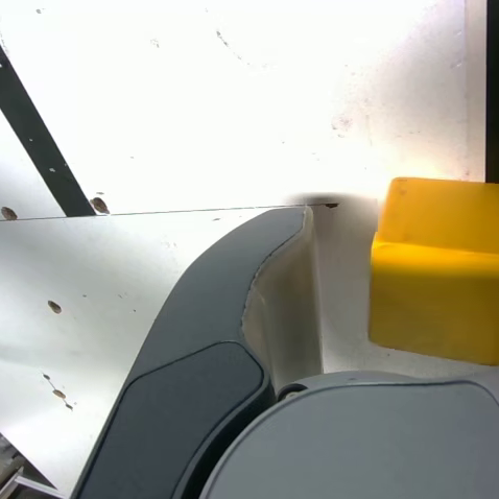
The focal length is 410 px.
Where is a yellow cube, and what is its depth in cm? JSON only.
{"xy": [455, 261], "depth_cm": 10.0}
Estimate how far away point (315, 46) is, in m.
0.122
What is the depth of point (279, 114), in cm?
13.7
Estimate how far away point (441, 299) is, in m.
0.107
